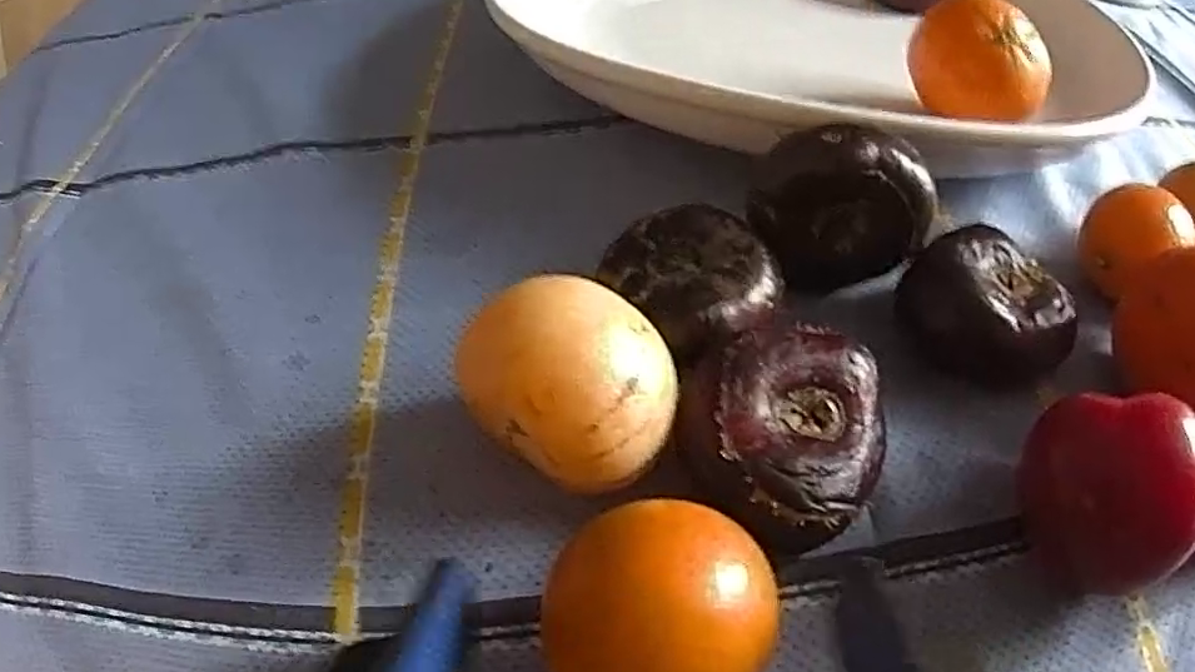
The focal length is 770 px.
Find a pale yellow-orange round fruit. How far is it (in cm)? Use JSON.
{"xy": [561, 367], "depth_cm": 12.9}
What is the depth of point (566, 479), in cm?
13.4
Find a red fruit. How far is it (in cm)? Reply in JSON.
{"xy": [1116, 479], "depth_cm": 11.7}
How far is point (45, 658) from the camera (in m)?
0.121
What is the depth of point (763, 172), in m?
0.172
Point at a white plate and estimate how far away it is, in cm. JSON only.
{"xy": [727, 21], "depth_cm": 28.8}
